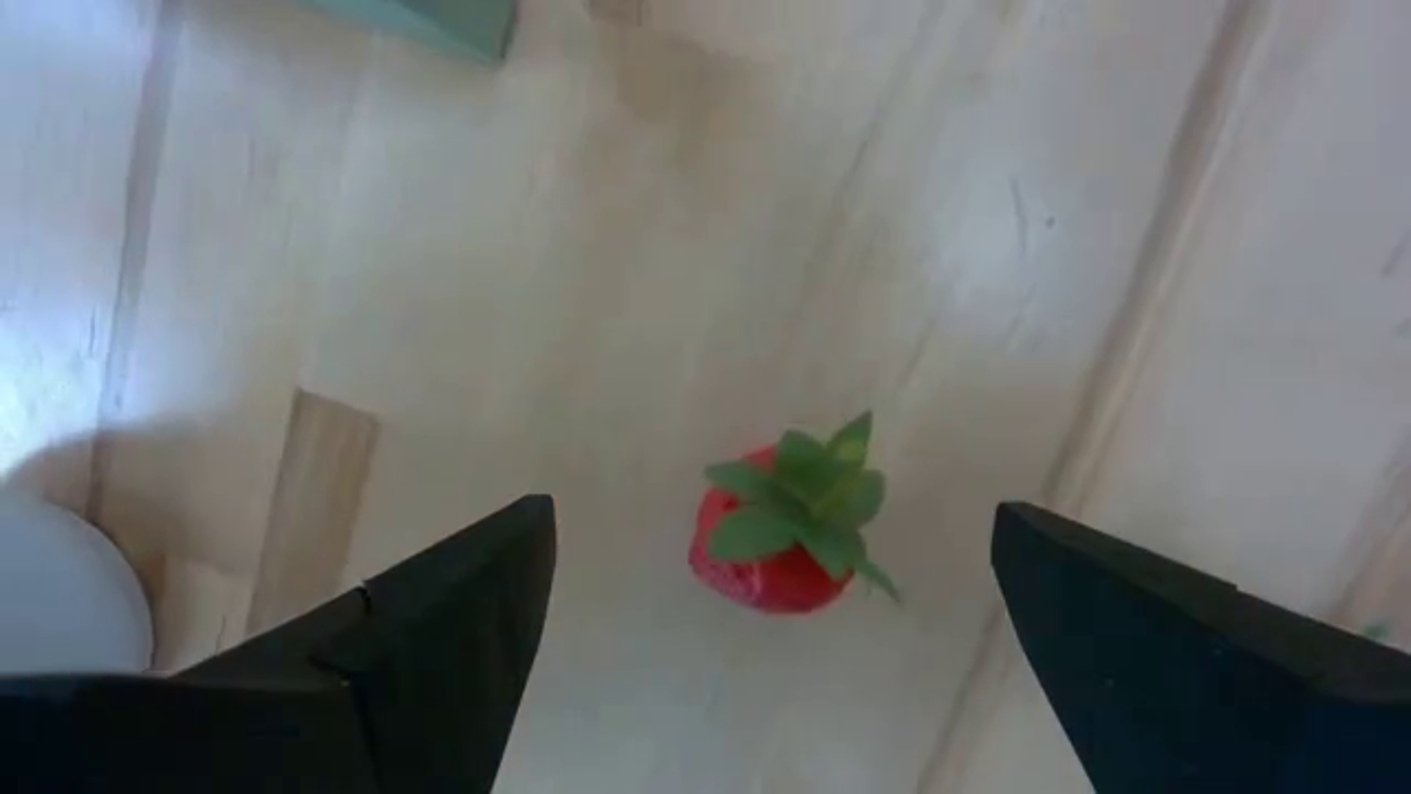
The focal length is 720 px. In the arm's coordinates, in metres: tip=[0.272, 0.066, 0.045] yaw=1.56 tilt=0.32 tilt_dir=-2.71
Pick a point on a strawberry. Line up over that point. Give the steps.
Strawberry: at (785, 530)
Spot straight below the gripper: (781, 508)
Gap right in the picture ≈ 0.001 m
Gap up in the picture ≈ -0.004 m
Picture right, in the arm's axes = (cos(yaw), sin(yaw)) = (cos(1.56), sin(1.56)) = (0.011, 1.000)
Picture up, in the arm's axes = (-sin(yaw), cos(yaw)) = (-1.000, 0.011)
Move = gap right × picture right + gap up × picture up = 0.001 × (0.011, 1.000) + (-0.004) × (-1.000, 0.011) = (0.004, 0.001) m
Target = tip + move = (0.272, 0.066) + (0.004, 0.001) = (0.276, 0.067) m
Length of the move = √(0.004² + 0.001²) = 0.004 m
Lined up to begin with (within 0.02 m)? 0.004 < 0.02, so yes
